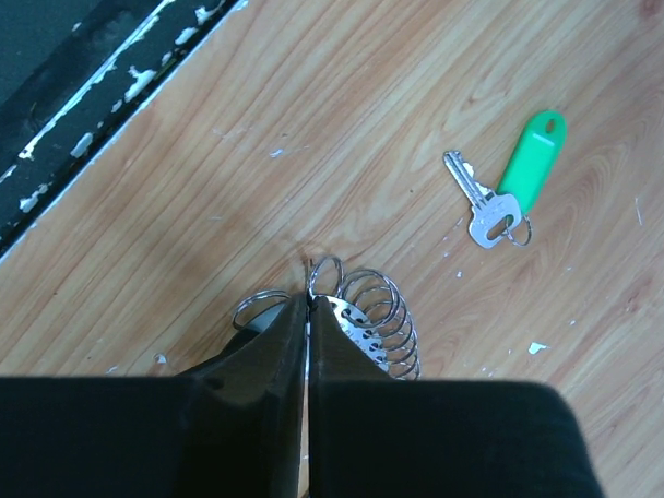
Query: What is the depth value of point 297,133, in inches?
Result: about 5.5 inches
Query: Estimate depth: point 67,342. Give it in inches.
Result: about 5.2 inches
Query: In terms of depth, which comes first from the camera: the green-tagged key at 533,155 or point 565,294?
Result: the green-tagged key at 533,155
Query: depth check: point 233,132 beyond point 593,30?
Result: no
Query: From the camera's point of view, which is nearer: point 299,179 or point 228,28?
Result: point 228,28
